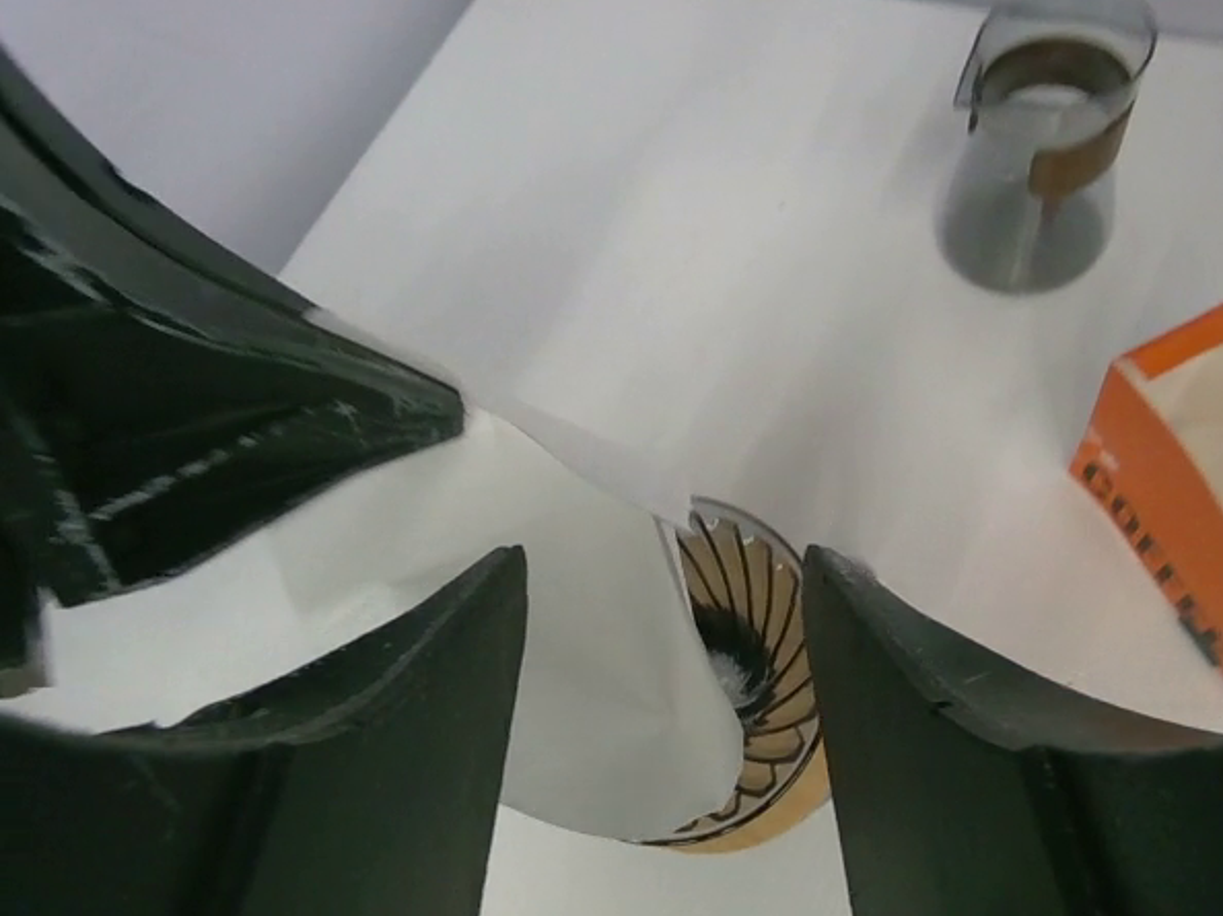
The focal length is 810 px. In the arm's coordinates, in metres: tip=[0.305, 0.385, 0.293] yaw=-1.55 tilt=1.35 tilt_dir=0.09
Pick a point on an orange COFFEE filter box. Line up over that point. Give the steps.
Orange COFFEE filter box: at (1197, 455)
Spot straight below the gripper: (791, 702)
Gap right in the image ≈ 0.144 m
Gap up in the image ≈ 0.074 m
Image right, in the arm's axes = (cos(yaw), sin(yaw)) = (cos(-1.55), sin(-1.55)) = (0.021, -1.000)
Image up, in the arm's axes = (-sin(yaw), cos(yaw)) = (1.000, 0.021)
Move = gap right × image right + gap up × image up = 0.144 × (0.021, -1.000) + 0.074 × (1.000, 0.021) = (0.077, -0.142) m
New position = tip + move = (0.305, 0.385) + (0.077, -0.142) = (0.382, 0.243) m
Length of the move = √(0.077² + (-0.142)²) = 0.162 m
Lined up before the move (within 0.02 m)? 0.162 ≥ 0.02, so no
